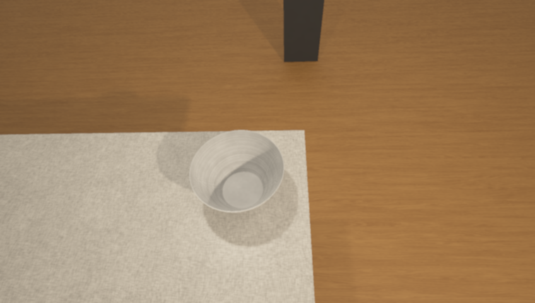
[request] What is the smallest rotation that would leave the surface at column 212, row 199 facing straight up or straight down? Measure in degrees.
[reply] 63 deg
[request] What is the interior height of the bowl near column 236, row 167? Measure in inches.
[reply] 4.5 inches
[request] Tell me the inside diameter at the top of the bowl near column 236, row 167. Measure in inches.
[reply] 8.8 inches
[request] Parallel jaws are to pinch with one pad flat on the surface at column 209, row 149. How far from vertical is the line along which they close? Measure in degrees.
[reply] 67 deg
